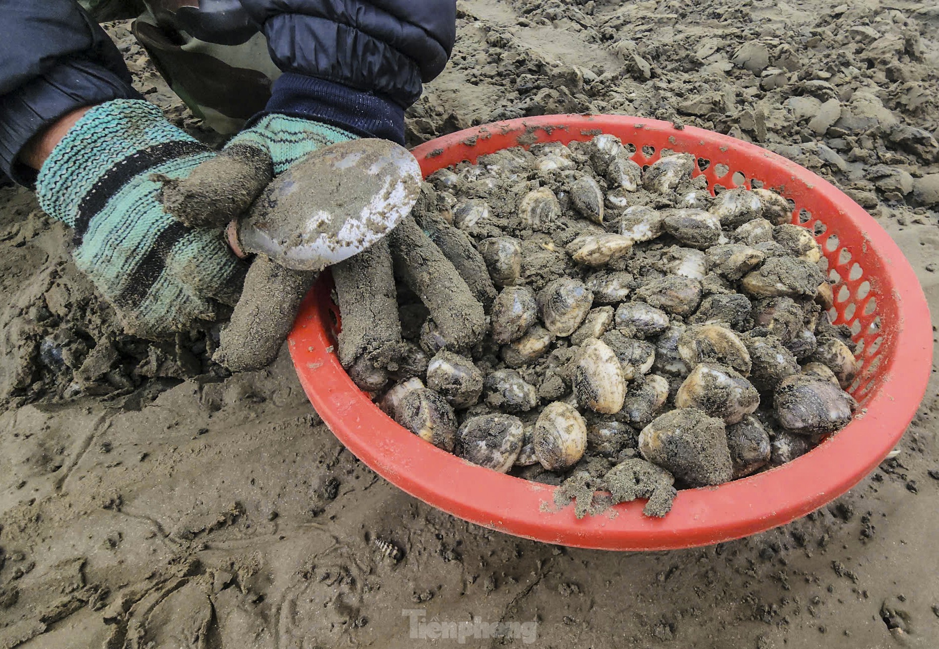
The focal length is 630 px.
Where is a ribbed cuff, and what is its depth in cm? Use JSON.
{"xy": [335, 106], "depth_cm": 40.3}
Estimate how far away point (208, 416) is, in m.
0.455
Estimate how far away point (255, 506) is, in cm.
40.4
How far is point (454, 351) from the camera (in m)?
0.379
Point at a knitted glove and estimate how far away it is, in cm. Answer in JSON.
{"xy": [136, 218], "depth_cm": 38.5}
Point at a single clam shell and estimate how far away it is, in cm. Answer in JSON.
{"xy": [688, 447], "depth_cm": 31.5}
